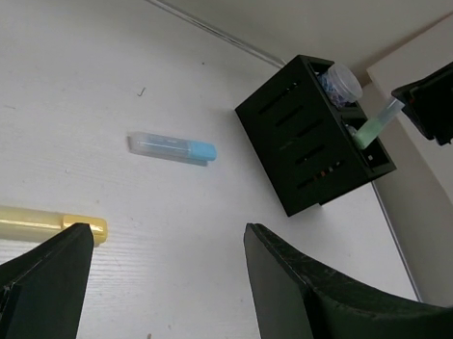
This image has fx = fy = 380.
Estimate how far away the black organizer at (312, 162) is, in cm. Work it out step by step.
Actual span ≈ 18.9 cm
Edges: (280, 69), (343, 194)
Apparent span = sqrt((343 - 280)^2 + (194 - 69)^2) = 140 px
Depth = focal length * actual span / apparent span = 380 * 18.9 / 140 = 51.3 cm
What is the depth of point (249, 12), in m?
0.678
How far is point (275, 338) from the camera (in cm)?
10.3
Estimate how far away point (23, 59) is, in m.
0.391
